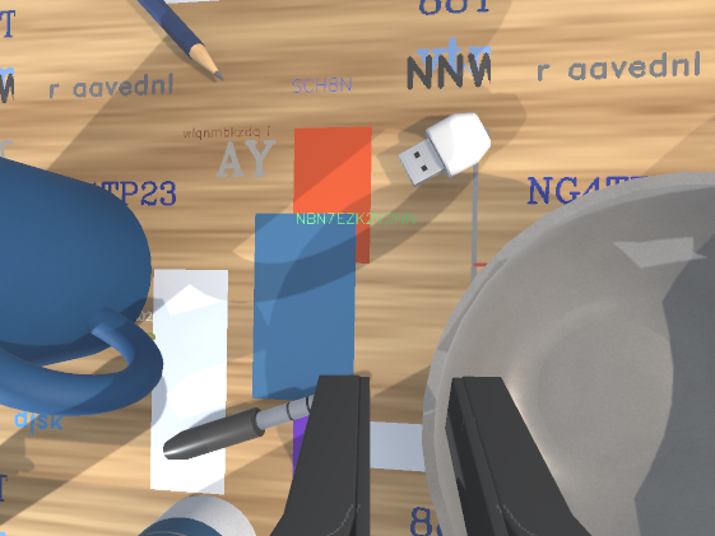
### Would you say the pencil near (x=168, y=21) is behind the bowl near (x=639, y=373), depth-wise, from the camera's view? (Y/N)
Y

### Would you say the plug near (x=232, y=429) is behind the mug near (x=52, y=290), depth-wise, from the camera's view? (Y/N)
Y

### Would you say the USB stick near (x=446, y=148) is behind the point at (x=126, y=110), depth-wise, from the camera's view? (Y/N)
N

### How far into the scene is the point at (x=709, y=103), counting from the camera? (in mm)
136 mm

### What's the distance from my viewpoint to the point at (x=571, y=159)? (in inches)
5.6 in

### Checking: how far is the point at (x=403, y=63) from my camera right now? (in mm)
152 mm

